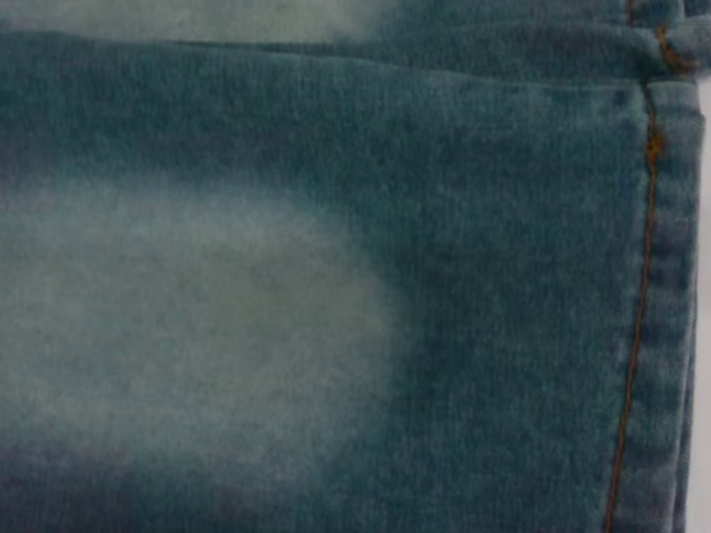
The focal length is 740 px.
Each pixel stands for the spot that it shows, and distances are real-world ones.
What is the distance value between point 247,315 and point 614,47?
137 mm

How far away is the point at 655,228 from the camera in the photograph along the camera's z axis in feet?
0.69

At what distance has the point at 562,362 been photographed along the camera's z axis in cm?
20.8

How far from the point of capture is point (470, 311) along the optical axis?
217mm

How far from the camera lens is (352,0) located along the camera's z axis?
0.844ft

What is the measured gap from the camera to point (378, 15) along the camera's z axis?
0.829 feet

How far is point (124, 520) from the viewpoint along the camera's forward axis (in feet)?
0.72

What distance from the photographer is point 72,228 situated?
25.0 centimetres

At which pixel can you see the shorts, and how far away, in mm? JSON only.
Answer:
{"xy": [663, 297], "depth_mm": 208}

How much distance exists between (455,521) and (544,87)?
128 millimetres

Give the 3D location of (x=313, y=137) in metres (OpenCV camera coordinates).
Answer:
(-0.013, -0.040, 0.233)

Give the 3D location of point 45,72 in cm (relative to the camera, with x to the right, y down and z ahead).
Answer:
(-10.1, -6.3, 24.9)

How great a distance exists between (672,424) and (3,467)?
19.6 cm

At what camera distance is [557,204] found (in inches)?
8.54

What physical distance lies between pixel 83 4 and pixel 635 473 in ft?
0.80
